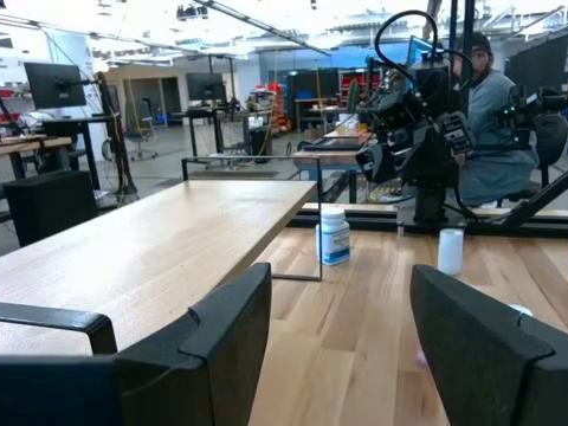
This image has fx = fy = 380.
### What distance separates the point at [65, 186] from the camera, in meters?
around 3.23 m

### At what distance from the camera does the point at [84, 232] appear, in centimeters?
around 36 cm

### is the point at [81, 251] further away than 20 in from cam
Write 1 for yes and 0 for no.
0

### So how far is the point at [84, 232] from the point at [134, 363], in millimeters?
around 360 mm

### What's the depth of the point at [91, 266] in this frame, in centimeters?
around 28 cm

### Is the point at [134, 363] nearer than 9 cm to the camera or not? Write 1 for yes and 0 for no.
1

